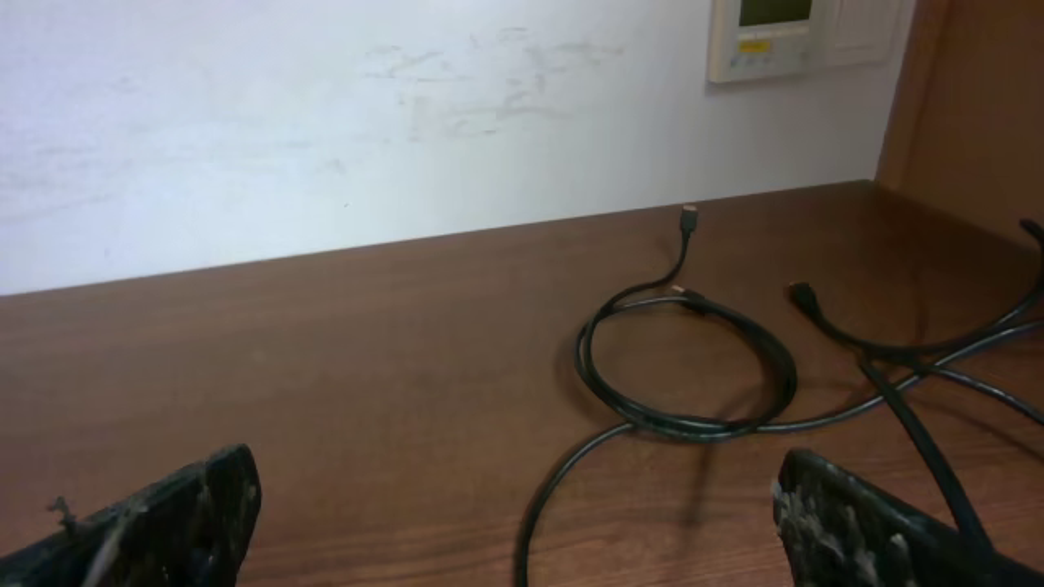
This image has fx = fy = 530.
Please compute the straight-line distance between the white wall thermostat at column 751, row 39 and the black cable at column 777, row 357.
~368mm

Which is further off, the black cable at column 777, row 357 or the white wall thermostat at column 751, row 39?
The white wall thermostat

